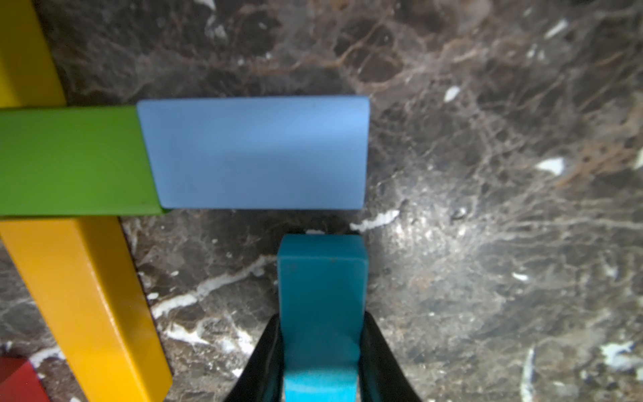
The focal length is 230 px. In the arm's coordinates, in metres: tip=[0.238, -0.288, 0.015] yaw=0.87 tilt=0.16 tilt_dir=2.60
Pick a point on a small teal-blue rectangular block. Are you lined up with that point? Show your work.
Small teal-blue rectangular block: pixel (322, 272)
Where the gripper would land: (316, 322)
Offset right in the image ≈ 0.002 m
Offset up in the image ≈ 0.033 m
Image right, in the arm's axes = (cos(yaw), sin(yaw)) = (cos(0.87), sin(0.87)) = (0.645, 0.764)
Image up, in the arm's axes = (-sin(yaw), cos(yaw)) = (-0.764, 0.645)
Move = offset right * image right + offset up * image up = 0.002 * (0.645, 0.764) + 0.033 * (-0.764, 0.645) = (-0.024, 0.023) m
Goal = tip + move = (0.238, -0.288) + (-0.024, 0.023) = (0.214, -0.265) m
Distance to move = sqrt((-0.024)^2 + 0.023^2) = 0.033 m
Lined up (within 0.02 m)? 0.033 >= 0.02, so no
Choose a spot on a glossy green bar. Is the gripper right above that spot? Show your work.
Glossy green bar: pixel (72, 159)
Where the gripper would land: (316, 322)
Offset right in the image ≈ -0.068 m
Offset up in the image ≈ 0.067 m
Image right, in the arm's axes = (cos(yaw), sin(yaw)) = (cos(0.87), sin(0.87)) = (0.645, 0.764)
Image up, in the arm's axes = (-sin(yaw), cos(yaw)) = (-0.764, 0.645)
Move = offset right * image right + offset up * image up = -0.068 * (0.645, 0.764) + 0.067 * (-0.764, 0.645) = (-0.095, -0.009) m
Goal = tip + move = (0.238, -0.288) + (-0.095, -0.009) = (0.143, -0.297) m
Distance to move = sqrt((-0.095)^2 + (-0.009)^2) = 0.095 m
Lined up (within 0.02 m)? 0.095 >= 0.02, so no
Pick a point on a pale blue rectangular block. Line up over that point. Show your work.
Pale blue rectangular block: pixel (253, 153)
Where the gripper would land: (316, 322)
Offset right in the image ≈ -0.016 m
Offset up in the image ≈ 0.069 m
Image right, in the arm's axes = (cos(yaw), sin(yaw)) = (cos(0.87), sin(0.87)) = (0.645, 0.764)
Image up, in the arm's axes = (-sin(yaw), cos(yaw)) = (-0.764, 0.645)
Move = offset right * image right + offset up * image up = -0.016 * (0.645, 0.764) + 0.069 * (-0.764, 0.645) = (-0.063, 0.032) m
Goal = tip + move = (0.238, -0.288) + (-0.063, 0.032) = (0.175, -0.256) m
Distance to move = sqrt((-0.063)^2 + 0.032^2) = 0.071 m
Lined up to begin with (within 0.02 m)? 0.071 >= 0.02, so no
